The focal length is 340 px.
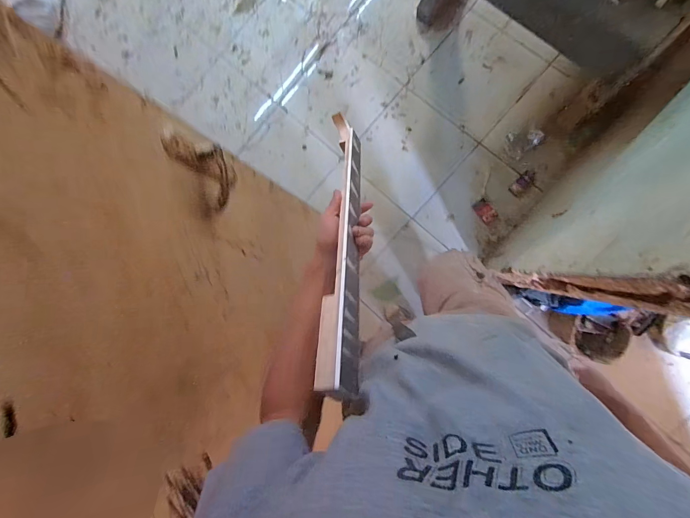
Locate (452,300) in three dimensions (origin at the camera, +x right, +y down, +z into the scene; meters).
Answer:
(0.211, 0.083, 0.676)

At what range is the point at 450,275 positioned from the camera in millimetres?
759

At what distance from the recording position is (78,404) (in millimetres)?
286

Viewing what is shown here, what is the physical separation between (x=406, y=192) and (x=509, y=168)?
1.316 feet

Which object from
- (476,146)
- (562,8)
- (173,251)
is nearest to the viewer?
(173,251)

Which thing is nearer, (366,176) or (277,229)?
(277,229)

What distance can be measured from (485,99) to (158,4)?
1.59 meters

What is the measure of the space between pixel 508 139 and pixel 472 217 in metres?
0.33

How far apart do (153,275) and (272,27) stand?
1.56 metres

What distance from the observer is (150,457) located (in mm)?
357

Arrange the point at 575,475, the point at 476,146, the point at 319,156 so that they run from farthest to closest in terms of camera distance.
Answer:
the point at 319,156, the point at 476,146, the point at 575,475

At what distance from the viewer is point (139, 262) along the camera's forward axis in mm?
364

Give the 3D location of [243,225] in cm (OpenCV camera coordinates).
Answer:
(-17.8, -6.0, 60.0)

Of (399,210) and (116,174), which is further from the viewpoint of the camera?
(399,210)

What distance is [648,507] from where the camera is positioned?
186 millimetres

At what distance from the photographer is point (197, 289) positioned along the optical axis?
0.46 meters

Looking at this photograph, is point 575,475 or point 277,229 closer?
point 575,475

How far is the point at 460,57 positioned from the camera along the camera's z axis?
4.502 ft

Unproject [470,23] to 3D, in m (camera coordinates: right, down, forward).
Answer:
(0.495, -0.931, 1.351)

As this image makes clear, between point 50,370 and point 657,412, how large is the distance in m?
1.63

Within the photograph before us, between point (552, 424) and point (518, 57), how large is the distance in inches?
59.50

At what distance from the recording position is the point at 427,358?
410 millimetres

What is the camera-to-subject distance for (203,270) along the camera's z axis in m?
0.47
